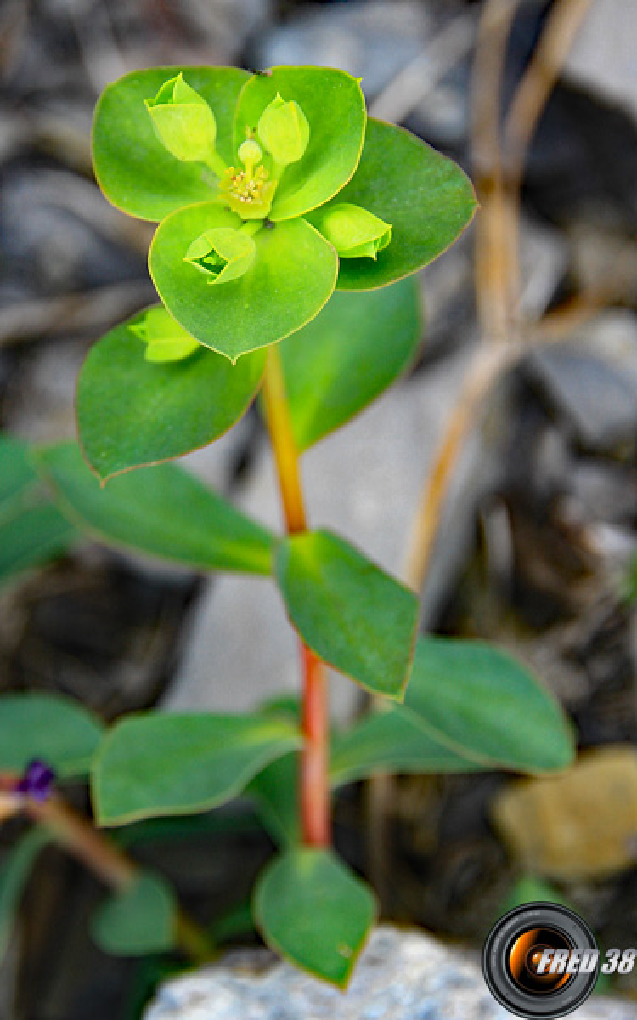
[request] Depth reading at the dried twig at (425, 72) (inches)?
[reply] about 8.3in
[request] What depth does the camera see the spot at (590, 73) at (inches)?
[reply] about 8.1in
[request] Give me the range from the camera to the plant stem at (311, 663). I need it in inches.
[reply] about 5.7in
